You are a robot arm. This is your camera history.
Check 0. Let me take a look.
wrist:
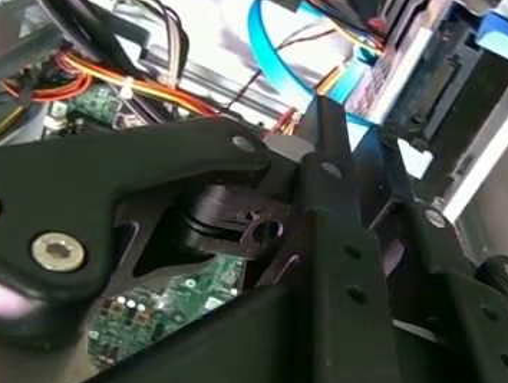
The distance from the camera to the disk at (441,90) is 17.6 cm.
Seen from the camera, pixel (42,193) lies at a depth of 7.9 cm.
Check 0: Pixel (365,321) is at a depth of 7.7 cm.
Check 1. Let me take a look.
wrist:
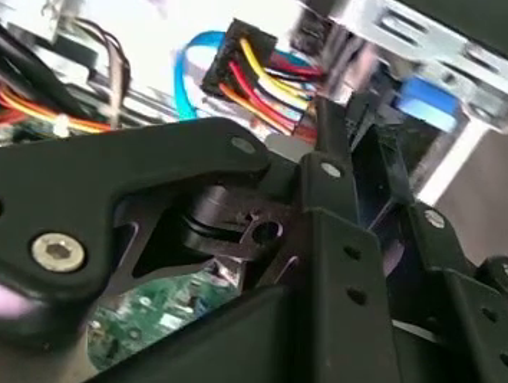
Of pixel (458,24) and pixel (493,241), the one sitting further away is pixel (493,241).
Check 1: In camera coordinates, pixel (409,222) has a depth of 12.0 cm.
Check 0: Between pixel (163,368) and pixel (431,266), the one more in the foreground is pixel (163,368).
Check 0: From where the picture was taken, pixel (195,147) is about 10.4 cm away.
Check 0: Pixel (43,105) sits 34.5 cm from the camera.
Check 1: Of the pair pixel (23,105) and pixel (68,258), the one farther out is pixel (23,105).
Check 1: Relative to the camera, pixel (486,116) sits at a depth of 16.3 cm.
